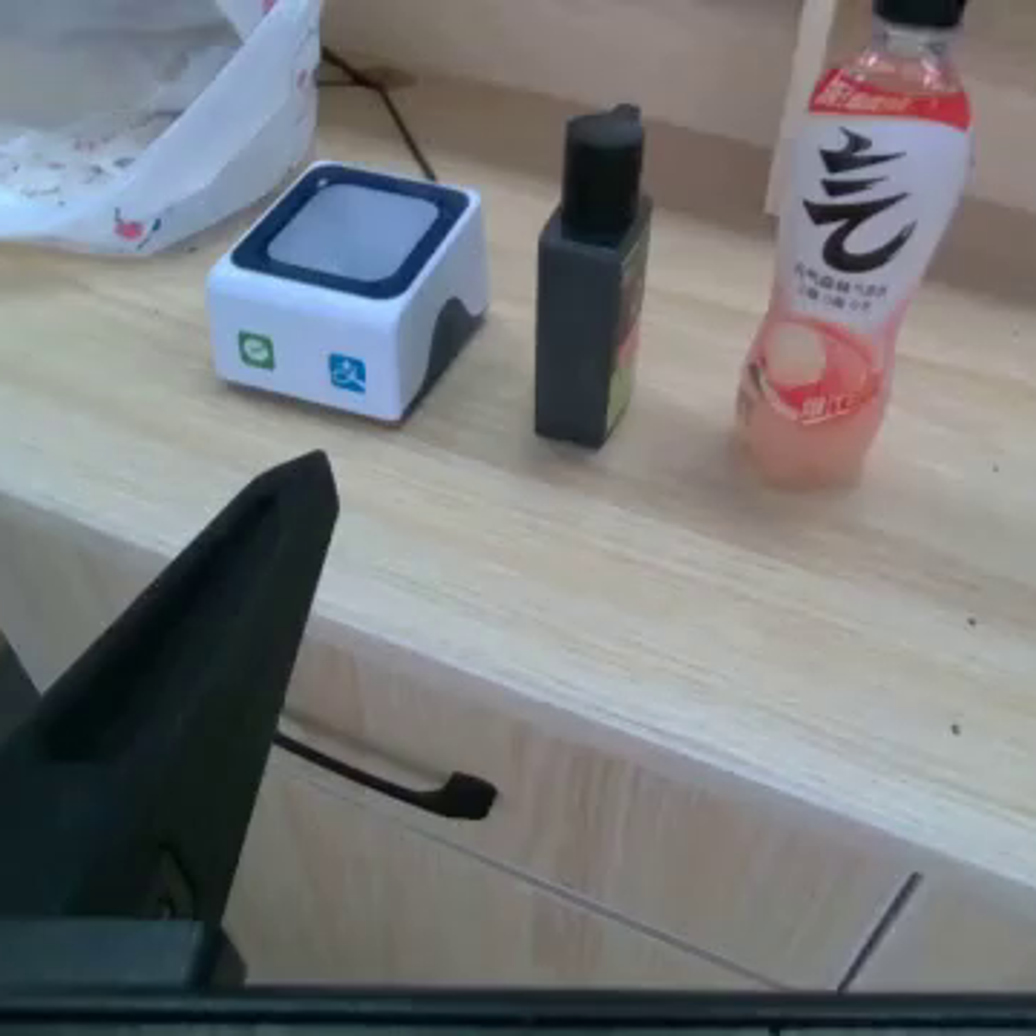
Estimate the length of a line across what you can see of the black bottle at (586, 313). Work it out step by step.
Real size ≈ 14.3 cm
Edges: (574, 442), (606, 113)
Size in the image = √((606 - 574)² + (442 - 113)²) = 331 px
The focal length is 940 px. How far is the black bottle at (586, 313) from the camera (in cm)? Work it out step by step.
Depth = focal length × real size / size in the image = 940 × 14.3 / 331 = 40.6 cm
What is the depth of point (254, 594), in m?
0.099
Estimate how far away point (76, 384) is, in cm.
44.8
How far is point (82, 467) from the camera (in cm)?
41.1
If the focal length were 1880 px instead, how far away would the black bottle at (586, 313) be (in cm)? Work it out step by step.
Depth = focal length × real size / size in the image = 1880 × 14.3 / 331 = 81.2 cm
